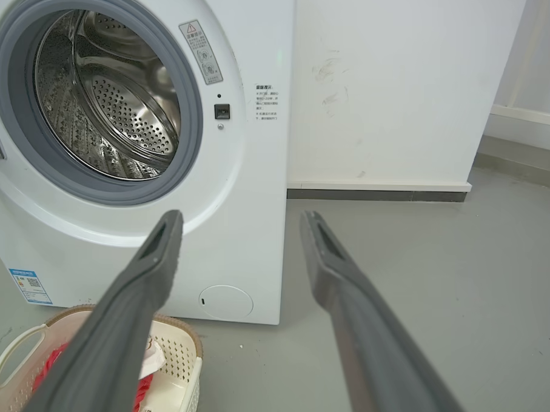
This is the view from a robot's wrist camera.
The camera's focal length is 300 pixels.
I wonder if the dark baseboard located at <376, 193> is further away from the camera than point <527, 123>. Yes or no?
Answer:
no
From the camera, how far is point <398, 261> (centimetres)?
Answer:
88.8
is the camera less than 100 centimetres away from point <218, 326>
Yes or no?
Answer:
yes
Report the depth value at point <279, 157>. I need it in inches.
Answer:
17.5
